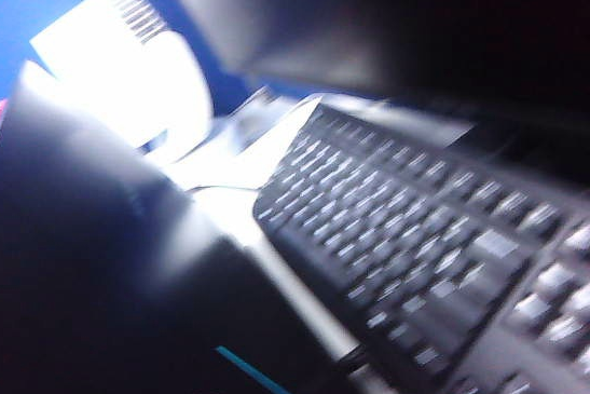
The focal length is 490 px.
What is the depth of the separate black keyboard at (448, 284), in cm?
28.6
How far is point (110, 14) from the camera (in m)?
0.628
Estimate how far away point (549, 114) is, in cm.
20.4
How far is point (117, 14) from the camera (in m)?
0.628
